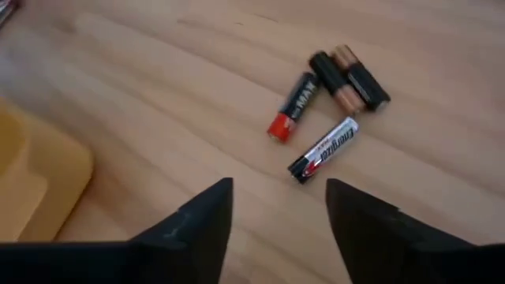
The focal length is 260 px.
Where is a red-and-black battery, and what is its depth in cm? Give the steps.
Location: (282, 125)
Edges: (275, 139), (314, 75)
Apparent size = sqrt((314 - 275)**2 + (139 - 75)**2) = 75 px
Actual size ~ 5.0 cm
Distance from the camera = focal length * actual size / apparent size = 260 * 5.0 / 75 = 17.3 cm
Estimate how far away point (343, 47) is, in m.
0.17
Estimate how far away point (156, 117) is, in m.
0.21
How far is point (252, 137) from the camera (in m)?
0.18
